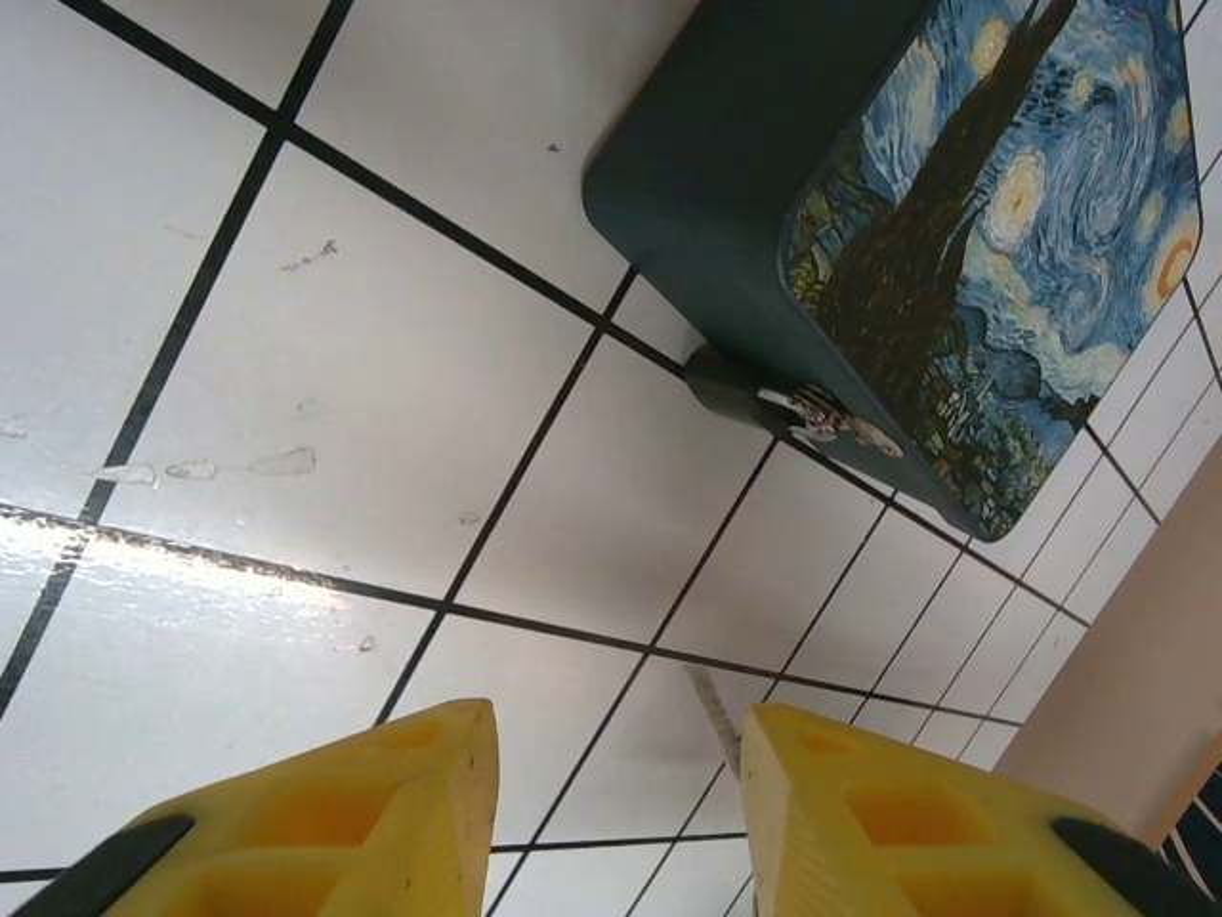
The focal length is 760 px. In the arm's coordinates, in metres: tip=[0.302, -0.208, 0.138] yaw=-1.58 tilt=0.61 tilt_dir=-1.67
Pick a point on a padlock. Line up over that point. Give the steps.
Padlock: pixel (749, 392)
Going straight down, the gripper lands at: (317, 394)
Error right in the image ≈ 0.118 m
Error up in the image ≈ -0.019 m
Image right, in the arm's axes = (cos(yaw), sin(yaw)) = (cos(-1.58), sin(-1.58)) = (-0.009, -1.000)
Image up, in the arm's axes = (-sin(yaw), cos(yaw)) = (1.000, -0.009)
Move = error right · image right + error up · image up = 0.118 · (-0.009, -1.000) + (-0.019) · (1.000, -0.009) = (-0.020, -0.118) m
Goal = tip + move = (0.302, -0.208) + (-0.020, -0.118) = (0.282, -0.326) m
Distance to move = √((-0.020)² + (-0.118)²) = 0.120 m
Lined up before the move (within 0.02 m)? 0.120 ≥ 0.02, so no
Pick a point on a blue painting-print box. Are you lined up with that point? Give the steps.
Blue painting-print box: pixel (993, 230)
Going straight down, the gripper lands at: (317, 394)
Error right in the image ≈ 0.143 m
Error up in the image ≈ 0.036 m
Image right, in the arm's axes = (cos(yaw), sin(yaw)) = (cos(-1.58), sin(-1.58)) = (-0.009, -1.000)
Image up, in the arm's axes = (-sin(yaw), cos(yaw)) = (1.000, -0.009)
Move = error right · image right + error up · image up = 0.143 · (-0.009, -1.000) + 0.036 · (1.000, -0.009) = (0.035, -0.143) m
Goal = tip + move = (0.302, -0.208) + (0.035, -0.143) = (0.337, -0.351) m
Distance to move = √(0.035² + (-0.143)²) = 0.147 m
Lined up (within 0.02 m)? 0.147 ≥ 0.02, so no
